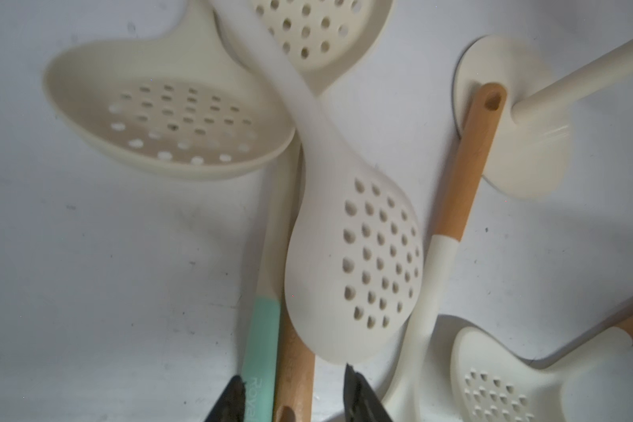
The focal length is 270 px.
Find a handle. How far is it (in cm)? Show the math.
Position in the image: (293, 399)
Edge pixels: (275, 385), (312, 388)
Apparent size = √((312 − 275)² + (388 − 385)²) = 37 px
True size ≈ 2.0 cm
Distance from the camera = focal length × true size / apparent size = 270 × 2.0 / 37 = 14.6 cm
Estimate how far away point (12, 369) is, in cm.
12.3
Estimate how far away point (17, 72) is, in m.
0.135
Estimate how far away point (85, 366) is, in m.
0.131
